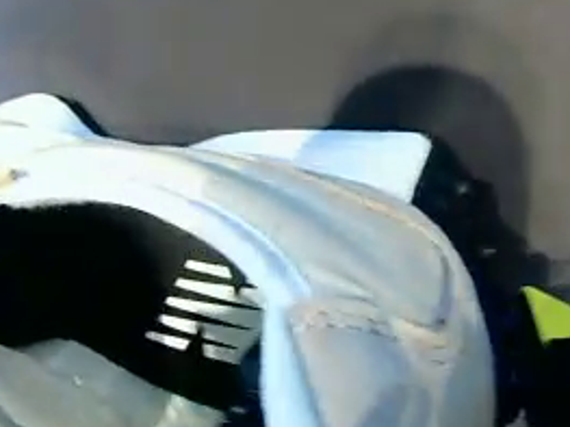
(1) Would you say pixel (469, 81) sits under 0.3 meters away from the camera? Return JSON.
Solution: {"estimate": true}
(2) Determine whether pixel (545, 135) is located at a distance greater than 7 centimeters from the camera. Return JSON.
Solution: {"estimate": true}
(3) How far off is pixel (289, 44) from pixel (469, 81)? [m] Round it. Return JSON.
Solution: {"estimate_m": 0.06}
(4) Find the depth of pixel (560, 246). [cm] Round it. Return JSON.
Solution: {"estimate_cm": 13}
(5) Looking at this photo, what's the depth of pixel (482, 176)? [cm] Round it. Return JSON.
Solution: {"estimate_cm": 13}
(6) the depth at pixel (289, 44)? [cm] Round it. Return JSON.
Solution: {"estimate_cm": 15}
